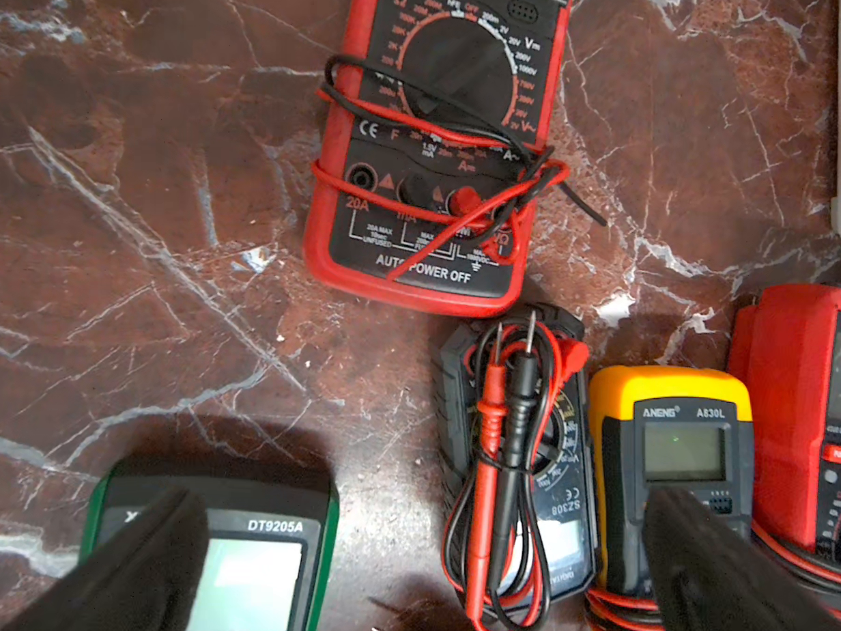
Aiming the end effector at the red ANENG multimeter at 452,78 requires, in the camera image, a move up.
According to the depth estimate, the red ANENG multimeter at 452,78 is 17.0 cm from the camera.
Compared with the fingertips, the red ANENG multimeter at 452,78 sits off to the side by 1.1 cm to the right.
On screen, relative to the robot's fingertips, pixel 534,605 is lower.
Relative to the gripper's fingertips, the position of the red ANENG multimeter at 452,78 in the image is higher.
